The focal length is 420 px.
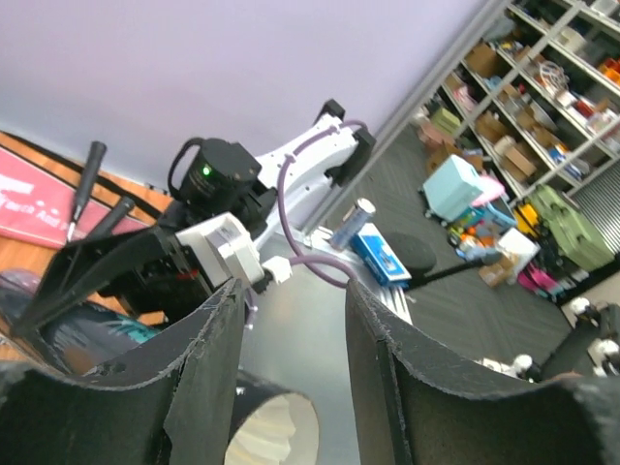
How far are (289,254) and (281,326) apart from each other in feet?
0.626

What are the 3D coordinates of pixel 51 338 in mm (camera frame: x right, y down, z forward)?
(-170, 70, 268)

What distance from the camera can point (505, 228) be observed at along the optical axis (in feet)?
12.407

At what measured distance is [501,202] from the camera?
4008 millimetres

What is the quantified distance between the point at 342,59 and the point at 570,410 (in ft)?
2.649

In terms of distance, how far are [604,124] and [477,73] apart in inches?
78.03

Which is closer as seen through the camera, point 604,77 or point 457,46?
point 457,46

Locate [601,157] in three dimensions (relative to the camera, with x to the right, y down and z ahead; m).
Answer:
(2.775, -0.716, 4.053)

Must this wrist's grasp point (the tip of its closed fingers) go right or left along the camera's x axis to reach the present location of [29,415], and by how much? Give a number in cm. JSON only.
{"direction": "left", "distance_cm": 1.8}

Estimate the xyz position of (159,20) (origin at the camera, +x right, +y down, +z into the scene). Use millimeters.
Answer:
(-253, -355, 693)

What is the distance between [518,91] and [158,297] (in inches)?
209.38

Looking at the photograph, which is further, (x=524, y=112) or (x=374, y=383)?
(x=524, y=112)

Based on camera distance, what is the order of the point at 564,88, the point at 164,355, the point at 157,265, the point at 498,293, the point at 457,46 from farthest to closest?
the point at 564,88 > the point at 498,293 > the point at 457,46 > the point at 157,265 > the point at 164,355

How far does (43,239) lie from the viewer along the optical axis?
0.624 meters

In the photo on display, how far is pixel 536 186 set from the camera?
4141mm

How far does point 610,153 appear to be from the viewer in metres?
3.975

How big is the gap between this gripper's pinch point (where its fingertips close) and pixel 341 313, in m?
0.790

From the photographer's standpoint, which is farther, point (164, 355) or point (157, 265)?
point (157, 265)

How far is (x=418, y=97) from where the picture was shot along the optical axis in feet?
2.701

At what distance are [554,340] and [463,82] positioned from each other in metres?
3.739

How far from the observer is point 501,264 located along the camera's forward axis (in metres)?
3.503

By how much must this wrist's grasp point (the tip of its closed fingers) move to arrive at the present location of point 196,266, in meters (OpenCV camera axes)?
(-0.087, 0.009, 0.190)

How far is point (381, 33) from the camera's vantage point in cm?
74.4

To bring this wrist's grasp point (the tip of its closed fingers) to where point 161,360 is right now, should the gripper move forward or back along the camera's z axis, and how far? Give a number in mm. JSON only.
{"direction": "back", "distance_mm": 73}

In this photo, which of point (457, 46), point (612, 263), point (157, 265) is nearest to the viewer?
point (157, 265)

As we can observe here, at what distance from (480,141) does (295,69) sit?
4.608 metres

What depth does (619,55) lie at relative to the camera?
4.099m
